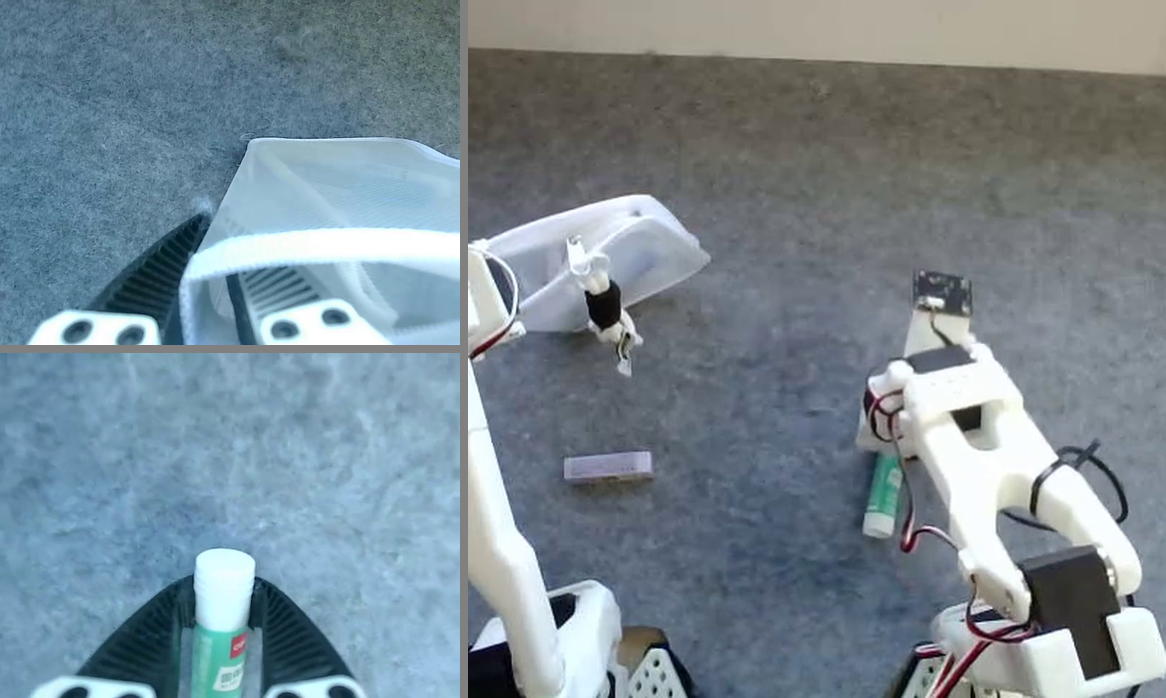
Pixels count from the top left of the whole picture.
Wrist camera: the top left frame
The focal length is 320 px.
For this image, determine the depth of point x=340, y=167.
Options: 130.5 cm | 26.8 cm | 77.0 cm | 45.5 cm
26.8 cm

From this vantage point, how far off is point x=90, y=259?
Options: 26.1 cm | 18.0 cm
26.1 cm

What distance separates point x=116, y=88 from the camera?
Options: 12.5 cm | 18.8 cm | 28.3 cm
28.3 cm

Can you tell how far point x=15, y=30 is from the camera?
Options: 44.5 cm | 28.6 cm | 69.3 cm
28.6 cm

